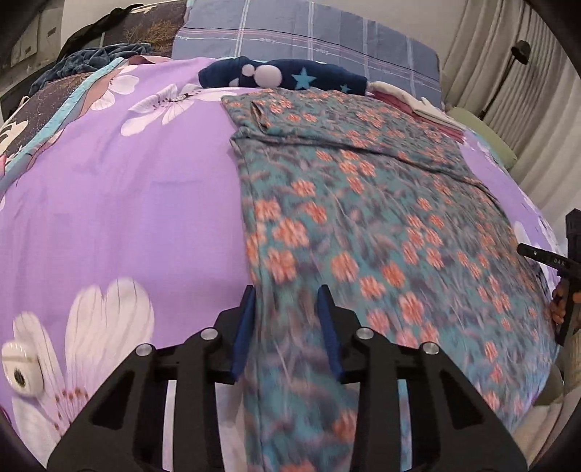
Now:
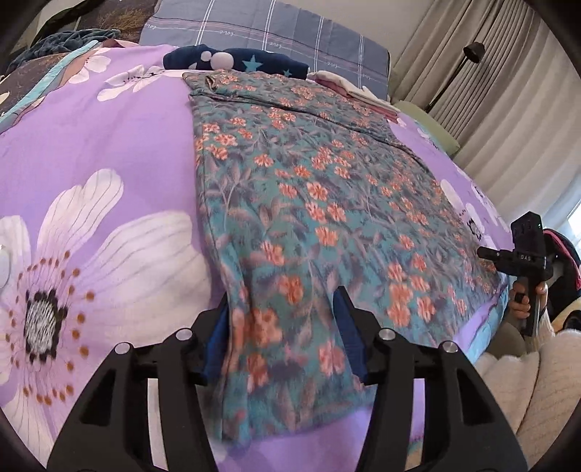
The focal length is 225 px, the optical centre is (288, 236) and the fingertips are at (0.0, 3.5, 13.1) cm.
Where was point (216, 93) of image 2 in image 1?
[268, 135]
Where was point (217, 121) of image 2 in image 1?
[275, 193]
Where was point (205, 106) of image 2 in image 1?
[255, 162]
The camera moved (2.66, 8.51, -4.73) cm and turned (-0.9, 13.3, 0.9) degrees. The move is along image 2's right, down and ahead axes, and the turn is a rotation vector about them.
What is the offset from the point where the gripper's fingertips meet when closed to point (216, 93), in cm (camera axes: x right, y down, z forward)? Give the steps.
Match in image 1: (268, 135)
Lens distortion: too large to triangulate
Depth ≈ 24.2 cm
Right of the camera ≈ -9.4 cm
Down from the camera ≈ -18.8 cm
Offset = (right, down, depth) − fingertips = (-9.4, -18.8, 24.2) − (0.0, 3.5, 13.1) = (-9.4, -22.3, 11.1) cm
Between the fingers? no
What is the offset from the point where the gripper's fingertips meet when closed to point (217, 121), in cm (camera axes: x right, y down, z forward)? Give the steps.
Match in image 1: (275, 193)
Lens distortion: too large to triangulate
Depth ≈ 20.5 cm
Right of the camera ≈ -7.4 cm
Down from the camera ≈ -12.1 cm
Offset = (right, down, depth) − fingertips = (-7.4, -12.1, 20.5) − (0.0, 3.5, 13.1) = (-7.4, -15.6, 7.4) cm
Between the fingers? no
